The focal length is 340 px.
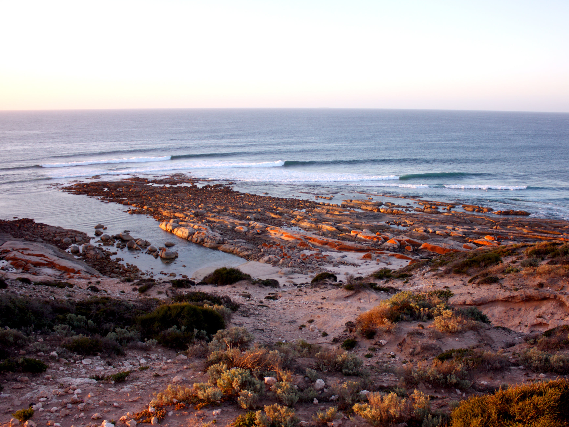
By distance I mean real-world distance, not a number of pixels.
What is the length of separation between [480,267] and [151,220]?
26.6m

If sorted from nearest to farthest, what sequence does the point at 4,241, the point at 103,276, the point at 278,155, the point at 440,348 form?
the point at 440,348 < the point at 103,276 < the point at 4,241 < the point at 278,155

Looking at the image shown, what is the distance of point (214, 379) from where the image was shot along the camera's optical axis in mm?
6466

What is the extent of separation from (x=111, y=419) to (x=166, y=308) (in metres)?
5.19

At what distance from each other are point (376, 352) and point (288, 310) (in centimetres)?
550

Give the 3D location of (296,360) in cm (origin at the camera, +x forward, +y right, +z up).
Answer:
(799, 31, -347)

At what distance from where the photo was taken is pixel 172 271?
2133 centimetres

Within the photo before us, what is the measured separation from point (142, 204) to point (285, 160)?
32.3 m

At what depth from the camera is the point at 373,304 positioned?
13388 millimetres

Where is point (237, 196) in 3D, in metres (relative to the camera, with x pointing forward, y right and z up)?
(39.51, -5.26, 1.89)

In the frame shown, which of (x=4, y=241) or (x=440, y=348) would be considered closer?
(x=440, y=348)

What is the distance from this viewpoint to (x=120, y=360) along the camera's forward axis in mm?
7770

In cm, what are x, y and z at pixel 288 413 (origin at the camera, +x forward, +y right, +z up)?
(522, 7, -308)

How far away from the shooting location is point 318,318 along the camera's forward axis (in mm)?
12522

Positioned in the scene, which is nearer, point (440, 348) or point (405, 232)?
point (440, 348)

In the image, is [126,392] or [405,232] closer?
[126,392]

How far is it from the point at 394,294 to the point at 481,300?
3600mm

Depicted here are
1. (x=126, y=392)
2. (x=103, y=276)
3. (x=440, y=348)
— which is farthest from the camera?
(x=103, y=276)

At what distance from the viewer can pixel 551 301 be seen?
10.3 meters

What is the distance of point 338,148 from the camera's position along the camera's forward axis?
7605cm

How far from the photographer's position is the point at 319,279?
58.5 ft

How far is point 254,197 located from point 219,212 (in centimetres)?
649

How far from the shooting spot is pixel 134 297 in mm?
14992
